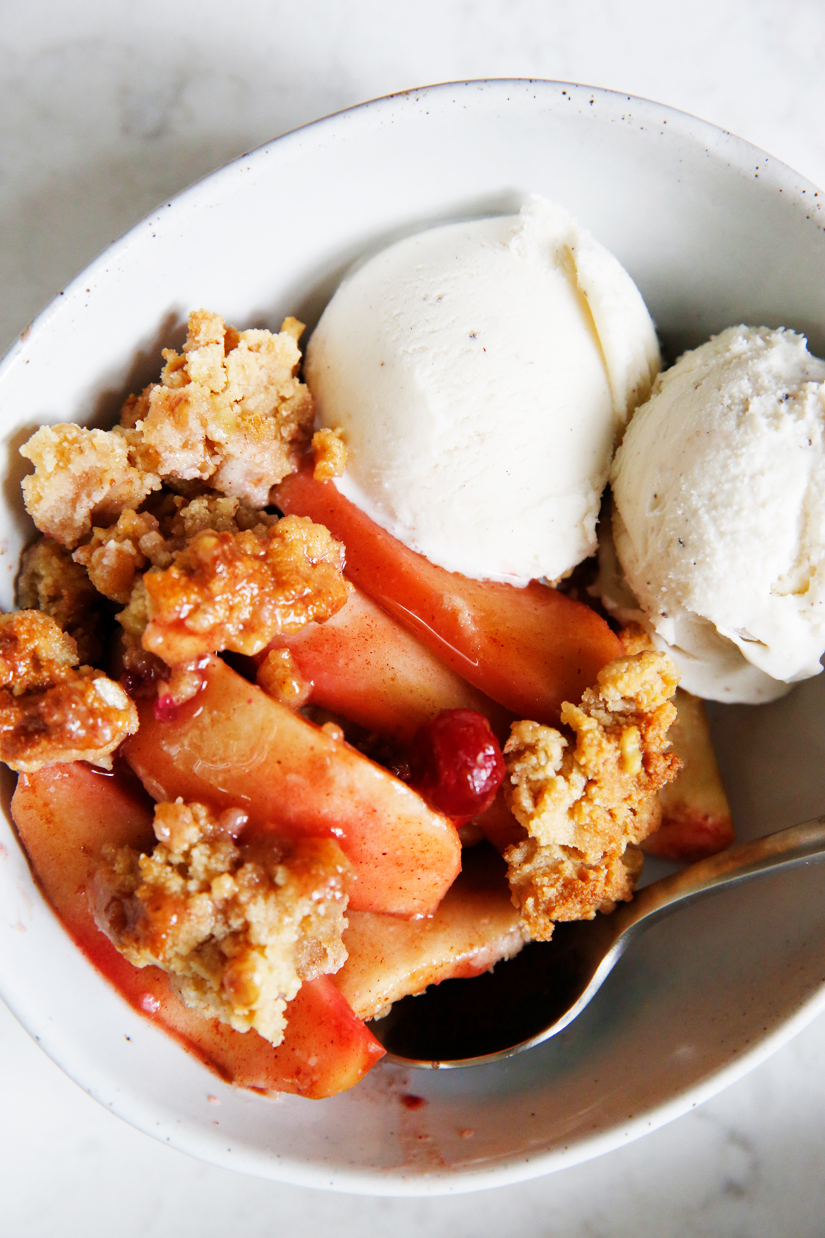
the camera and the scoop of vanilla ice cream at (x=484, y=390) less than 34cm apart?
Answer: yep
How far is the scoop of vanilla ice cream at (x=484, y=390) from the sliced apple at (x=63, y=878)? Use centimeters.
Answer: 9.1cm
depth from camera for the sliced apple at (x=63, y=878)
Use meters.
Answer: 0.148m
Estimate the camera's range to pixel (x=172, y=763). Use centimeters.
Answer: 14.2cm
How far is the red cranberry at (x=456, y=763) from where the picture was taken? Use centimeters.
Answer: 14.2cm
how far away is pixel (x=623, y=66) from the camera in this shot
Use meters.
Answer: 0.184m
